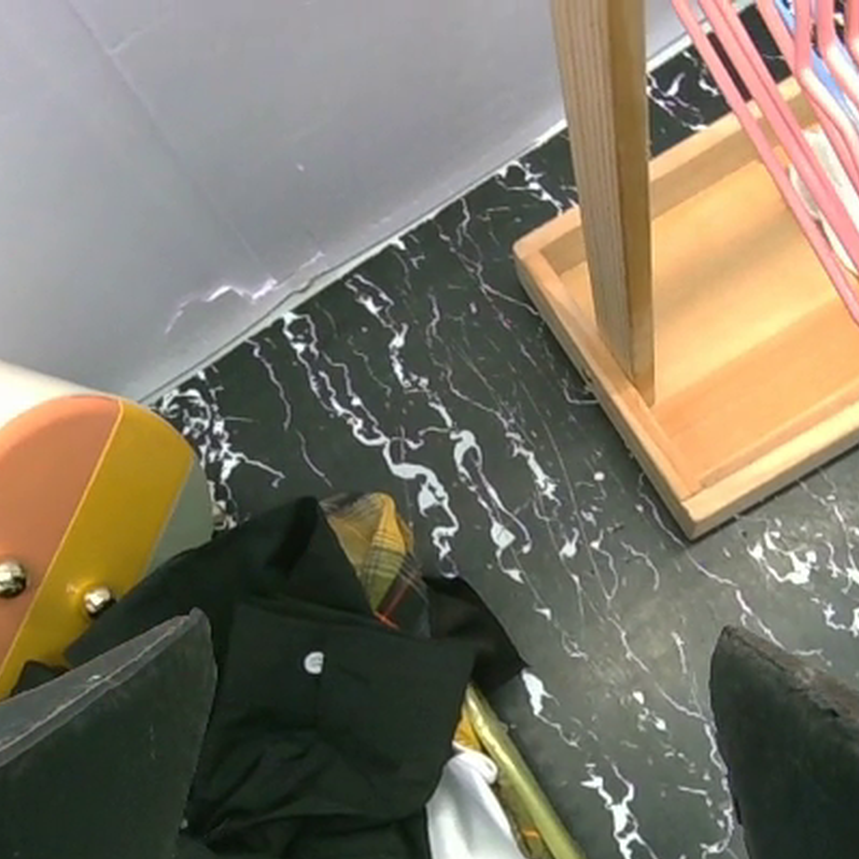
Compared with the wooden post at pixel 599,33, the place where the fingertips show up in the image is lower.
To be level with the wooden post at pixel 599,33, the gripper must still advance 24.5 cm.
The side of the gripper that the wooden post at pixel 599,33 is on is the right.
